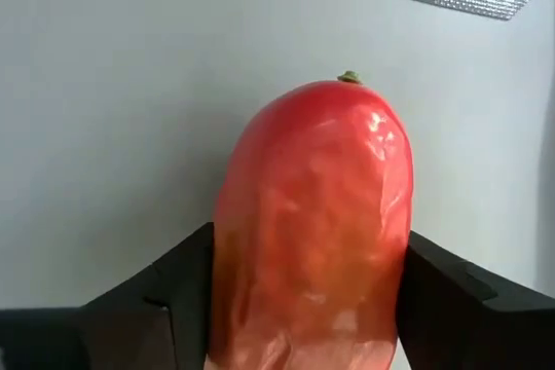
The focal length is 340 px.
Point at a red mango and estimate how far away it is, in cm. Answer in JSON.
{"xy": [312, 220], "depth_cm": 7.4}
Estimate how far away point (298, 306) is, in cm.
7.5
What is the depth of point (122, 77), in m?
0.110
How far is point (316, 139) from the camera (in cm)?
7.5
